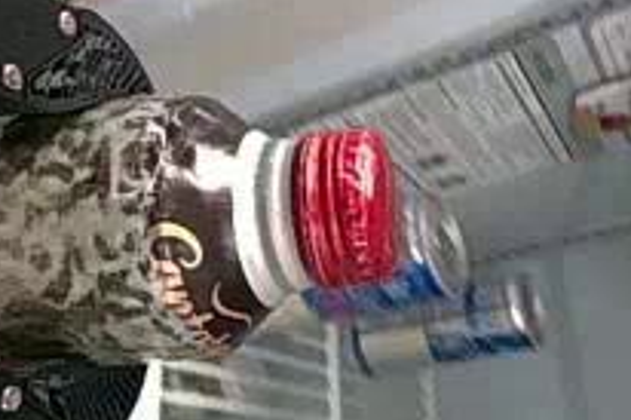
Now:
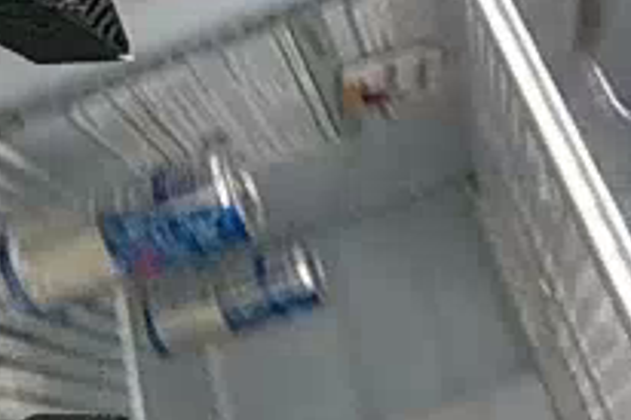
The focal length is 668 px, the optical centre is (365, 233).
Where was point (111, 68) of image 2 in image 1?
[325, 96]
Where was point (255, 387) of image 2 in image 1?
[466, 405]
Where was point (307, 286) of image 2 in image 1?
[520, 329]
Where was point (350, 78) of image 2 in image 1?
[585, 102]
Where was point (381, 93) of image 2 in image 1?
[623, 116]
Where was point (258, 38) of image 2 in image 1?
[478, 65]
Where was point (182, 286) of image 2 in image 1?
[391, 308]
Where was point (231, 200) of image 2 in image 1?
[423, 257]
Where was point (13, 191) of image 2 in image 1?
hidden
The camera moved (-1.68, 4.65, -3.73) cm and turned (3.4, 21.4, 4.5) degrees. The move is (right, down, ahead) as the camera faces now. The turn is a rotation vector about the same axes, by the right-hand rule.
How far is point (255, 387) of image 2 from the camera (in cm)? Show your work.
Match in image 1: (466, 405)
Lens distortion: small
Corrected for the turn = (466, 405) rotated by (-3.4, -21.4, -4.5) degrees = (228, 452)
Disparity in y = 452 - 387 = 65 px
Pixels from centre = 452 - 233 = 219 px
Depth = (focal length × move down - pixels from centre × move ahead) / disparity = (668 × 4.65 - 219 × (-3.73)) / 65 = (3106.2 - (-816.87)) / 65 = 3923.07 / 65 = 60.4 cm
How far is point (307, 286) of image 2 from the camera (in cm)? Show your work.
Match in image 1: (520, 329)
Lens distortion: small
Corrected for the turn = (520, 329) rotated by (-3.4, -21.4, -4.5) degrees = (276, 366)
Disparity in y = 366 - 286 = 80 px
Pixels from centre = 366 - 233 = 133 px
Depth = (focal length × move down - pixels from centre × move ahead) / disparity = (668 × 4.65 - 133 × (-3.73)) / 80 = (3106.2 - (-496.09)) / 80 = 3602.29 / 80 = 45.0 cm
